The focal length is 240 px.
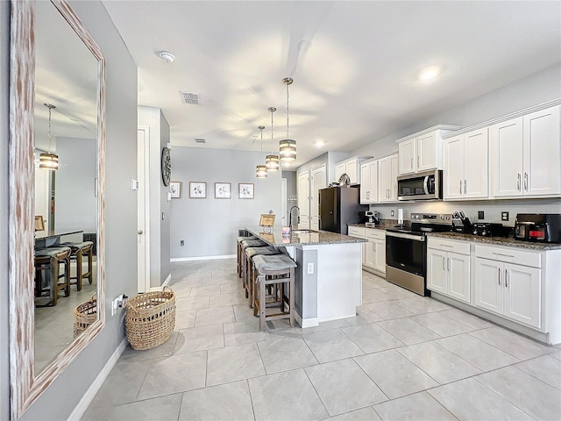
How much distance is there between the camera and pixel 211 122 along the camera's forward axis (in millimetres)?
4176

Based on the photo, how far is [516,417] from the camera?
145cm

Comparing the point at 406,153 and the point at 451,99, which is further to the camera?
the point at 406,153

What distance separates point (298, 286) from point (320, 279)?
0.84ft

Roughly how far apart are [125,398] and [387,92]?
3975mm

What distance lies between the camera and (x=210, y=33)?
206 centimetres

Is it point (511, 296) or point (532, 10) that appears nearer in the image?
point (532, 10)

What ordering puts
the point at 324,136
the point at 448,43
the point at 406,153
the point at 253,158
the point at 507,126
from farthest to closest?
1. the point at 253,158
2. the point at 324,136
3. the point at 406,153
4. the point at 507,126
5. the point at 448,43

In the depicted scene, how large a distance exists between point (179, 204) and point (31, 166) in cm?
489

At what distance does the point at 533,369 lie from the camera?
6.17 ft

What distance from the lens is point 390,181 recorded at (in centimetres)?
455

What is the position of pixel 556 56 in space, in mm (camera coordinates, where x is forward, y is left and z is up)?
(2377, -2709, 1511)

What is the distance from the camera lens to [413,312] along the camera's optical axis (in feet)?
9.55

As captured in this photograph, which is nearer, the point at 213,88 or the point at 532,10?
the point at 532,10

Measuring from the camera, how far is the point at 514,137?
2.63 metres

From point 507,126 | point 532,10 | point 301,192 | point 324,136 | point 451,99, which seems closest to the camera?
point 532,10

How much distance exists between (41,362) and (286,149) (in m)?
2.57

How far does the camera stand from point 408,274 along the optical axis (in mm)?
3680

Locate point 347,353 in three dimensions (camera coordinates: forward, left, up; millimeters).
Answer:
(2096, -581, -1234)

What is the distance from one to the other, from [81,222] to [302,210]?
21.9ft

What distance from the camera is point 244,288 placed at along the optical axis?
11.9 feet

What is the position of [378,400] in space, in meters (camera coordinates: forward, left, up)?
(1.58, -0.64, -1.24)

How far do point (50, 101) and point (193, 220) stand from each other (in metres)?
4.82
